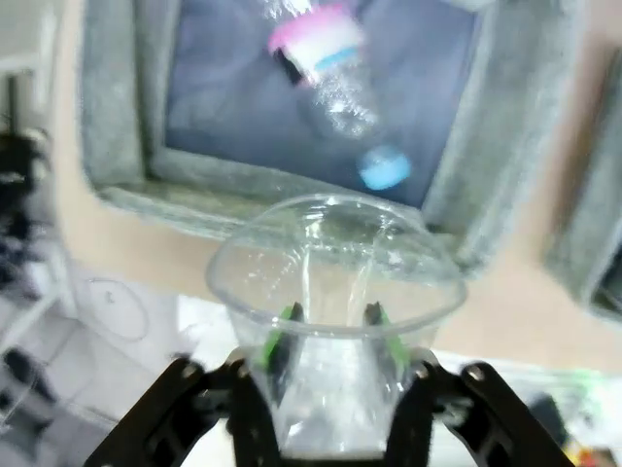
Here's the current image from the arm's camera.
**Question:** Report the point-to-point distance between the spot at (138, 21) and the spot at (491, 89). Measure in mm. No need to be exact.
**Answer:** 251 mm

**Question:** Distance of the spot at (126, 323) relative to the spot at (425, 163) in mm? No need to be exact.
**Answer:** 1805 mm

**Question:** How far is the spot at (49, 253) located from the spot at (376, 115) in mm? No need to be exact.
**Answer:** 1877 mm

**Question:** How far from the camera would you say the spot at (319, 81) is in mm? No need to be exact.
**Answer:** 185 mm

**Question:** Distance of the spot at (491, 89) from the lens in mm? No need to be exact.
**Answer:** 208 mm

